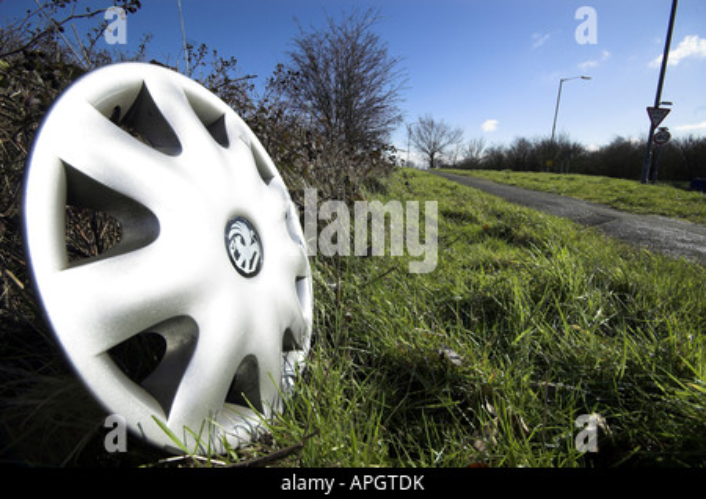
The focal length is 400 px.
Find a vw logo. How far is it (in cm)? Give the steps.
Location: (243, 247)
Edge pixels: (237, 217), (251, 276)
Size in the image = √((251 - 237)² + (276 - 217)²) = 61 px
Real size ≈ 6.6 cm
Depth = focal length × real size / size in the image = 400 × 6.6 / 61 = 43.3 cm
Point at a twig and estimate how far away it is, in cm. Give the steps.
Location: (273, 454)
Edge pixels: (226, 466), (317, 432)
Size in the image = √((317 - 226)² + (466 - 432)²) = 97 px
Real size ≈ 8.7 cm
Depth = focal length × real size / size in the image = 400 × 8.7 / 97 = 35.9 cm
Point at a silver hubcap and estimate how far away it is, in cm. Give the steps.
Location: (170, 254)
Edge pixels: (104, 69), (236, 443)
Size in the image = √((236 - 104)² + (443 - 69)²) = 397 px
Real size ≈ 36.7 cm
Depth = focal length × real size / size in the image = 400 × 36.7 / 397 = 37.0 cm
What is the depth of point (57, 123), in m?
0.327
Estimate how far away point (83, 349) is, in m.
0.299
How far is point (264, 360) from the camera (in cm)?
42.2
